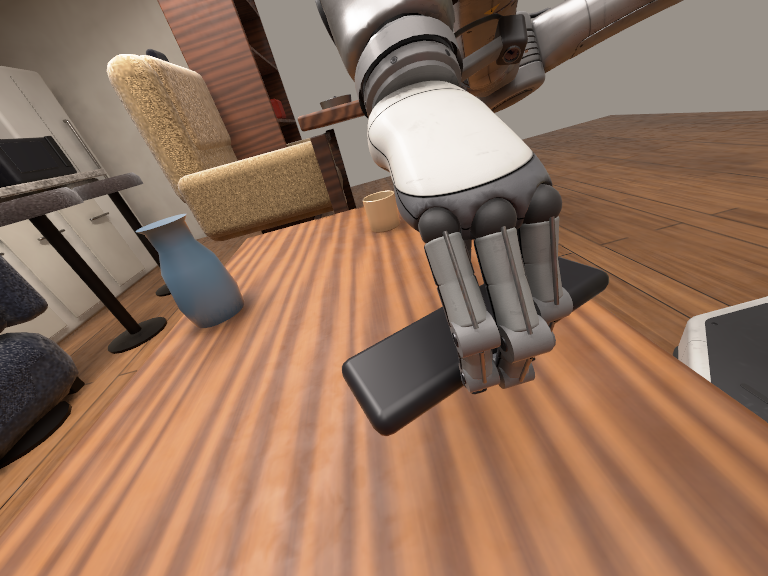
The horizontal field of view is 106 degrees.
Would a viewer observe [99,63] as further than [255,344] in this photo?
Yes

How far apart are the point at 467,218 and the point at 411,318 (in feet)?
1.239

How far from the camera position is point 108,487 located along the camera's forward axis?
35.1 centimetres

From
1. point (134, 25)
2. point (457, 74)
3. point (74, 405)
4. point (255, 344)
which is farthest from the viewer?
point (134, 25)

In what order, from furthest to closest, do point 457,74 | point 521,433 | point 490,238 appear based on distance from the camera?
point 521,433 → point 457,74 → point 490,238

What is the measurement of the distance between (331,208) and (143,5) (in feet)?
8.705

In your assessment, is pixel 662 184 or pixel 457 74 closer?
pixel 457 74

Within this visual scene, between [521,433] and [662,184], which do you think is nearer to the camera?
[521,433]

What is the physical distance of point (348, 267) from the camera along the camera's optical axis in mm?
718

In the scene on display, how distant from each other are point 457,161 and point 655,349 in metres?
0.370

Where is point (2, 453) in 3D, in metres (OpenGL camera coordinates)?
(-1.377, -0.597, -1.056)

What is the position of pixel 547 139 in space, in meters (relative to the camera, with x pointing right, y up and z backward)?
(1.990, 1.807, -3.561)

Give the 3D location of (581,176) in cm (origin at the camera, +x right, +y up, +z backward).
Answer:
(147.5, 83.3, -218.5)

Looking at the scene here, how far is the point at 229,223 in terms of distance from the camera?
5.339 feet

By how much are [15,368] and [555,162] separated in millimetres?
3644

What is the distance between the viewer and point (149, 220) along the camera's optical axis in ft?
10.846

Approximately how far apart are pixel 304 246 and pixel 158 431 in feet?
2.037

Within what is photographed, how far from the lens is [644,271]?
1129 mm

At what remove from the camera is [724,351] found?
51.6cm

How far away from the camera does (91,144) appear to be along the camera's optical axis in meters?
2.899

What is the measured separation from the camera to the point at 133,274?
2496mm

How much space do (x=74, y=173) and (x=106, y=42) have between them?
1.256 meters

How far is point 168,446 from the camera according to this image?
1.252 feet
